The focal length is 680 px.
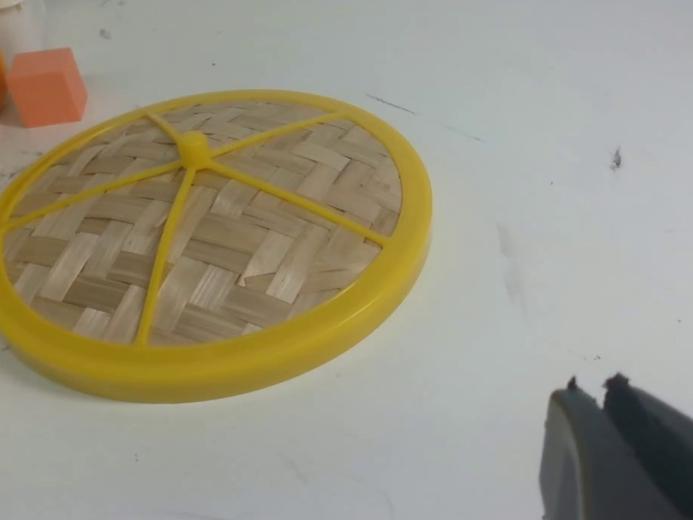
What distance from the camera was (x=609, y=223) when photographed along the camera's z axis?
337 mm

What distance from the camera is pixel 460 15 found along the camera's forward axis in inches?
20.61

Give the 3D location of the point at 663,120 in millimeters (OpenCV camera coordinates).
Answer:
(180, -79, 398)

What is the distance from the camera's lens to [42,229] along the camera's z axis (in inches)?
12.75

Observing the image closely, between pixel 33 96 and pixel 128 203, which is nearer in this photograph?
pixel 128 203

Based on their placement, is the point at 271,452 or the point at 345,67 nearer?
the point at 271,452

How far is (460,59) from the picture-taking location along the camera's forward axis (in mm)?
472

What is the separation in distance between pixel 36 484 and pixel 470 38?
0.400 m

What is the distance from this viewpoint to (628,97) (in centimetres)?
41.9

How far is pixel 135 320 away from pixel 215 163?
0.298 ft

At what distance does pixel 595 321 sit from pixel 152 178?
8.41 inches

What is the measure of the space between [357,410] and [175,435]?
7.2 centimetres

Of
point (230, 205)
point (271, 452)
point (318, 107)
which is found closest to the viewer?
point (271, 452)

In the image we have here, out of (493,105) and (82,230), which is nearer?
(82,230)

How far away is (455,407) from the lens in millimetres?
265

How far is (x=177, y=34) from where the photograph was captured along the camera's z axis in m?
0.539

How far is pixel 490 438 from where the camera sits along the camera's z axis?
0.254 m

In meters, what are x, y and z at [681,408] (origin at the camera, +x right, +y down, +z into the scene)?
(0.124, 0.055, 0.258)

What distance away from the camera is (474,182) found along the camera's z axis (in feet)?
1.214

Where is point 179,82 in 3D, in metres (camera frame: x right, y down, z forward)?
(-0.117, -0.124, 0.480)

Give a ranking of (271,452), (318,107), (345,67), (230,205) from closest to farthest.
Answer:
1. (271,452)
2. (230,205)
3. (318,107)
4. (345,67)

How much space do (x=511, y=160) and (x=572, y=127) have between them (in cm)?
4.8

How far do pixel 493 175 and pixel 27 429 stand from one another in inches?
10.12
